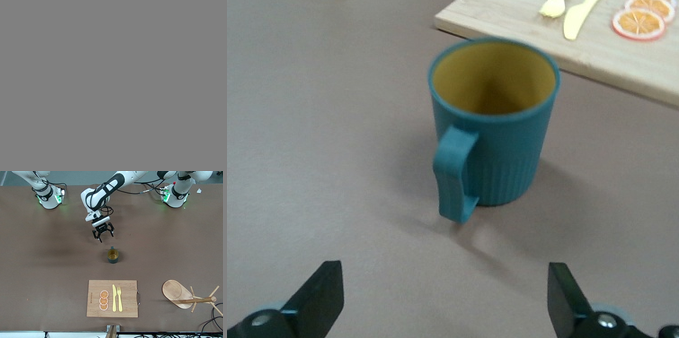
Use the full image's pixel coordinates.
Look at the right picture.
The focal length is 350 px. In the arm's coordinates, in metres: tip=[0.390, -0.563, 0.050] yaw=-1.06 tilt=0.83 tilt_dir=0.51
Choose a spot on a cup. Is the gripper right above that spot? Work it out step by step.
Cup: pixel (493, 125)
Going straight down, the gripper lands at: (451, 322)
Gap right in the image: about 0.026 m
Gap up in the image: about 0.079 m
Image right, in the arm's axes = (cos(yaw), sin(yaw)) = (cos(-1.06), sin(-1.06)) = (0.489, -0.872)
Image up, in the arm's axes = (-sin(yaw), cos(yaw)) = (0.872, 0.489)
Move = gap right * image right + gap up * image up = 0.026 * (0.489, -0.872) + 0.079 * (0.872, 0.489) = (0.082, 0.016) m
Target = tip + move = (0.390, -0.563) + (0.082, 0.016) = (0.472, -0.547) m
Distance to move = sqrt(0.082^2 + 0.016^2) = 0.084 m
Lined up (within 0.02 m)? 0.084 >= 0.02, so no
